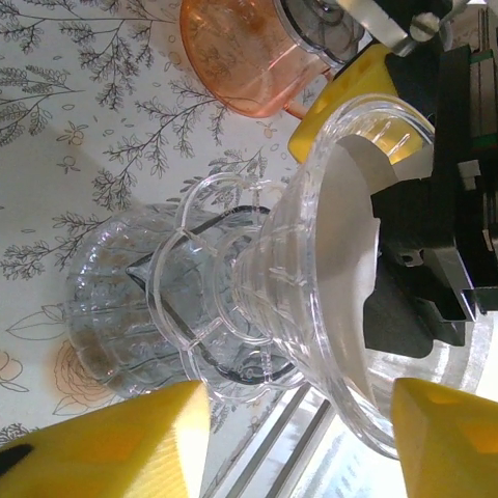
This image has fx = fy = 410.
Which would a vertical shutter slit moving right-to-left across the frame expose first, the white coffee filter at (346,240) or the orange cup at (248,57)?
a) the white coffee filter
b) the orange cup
a
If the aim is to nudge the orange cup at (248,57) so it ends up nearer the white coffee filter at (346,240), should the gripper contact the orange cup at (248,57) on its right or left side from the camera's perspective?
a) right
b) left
b
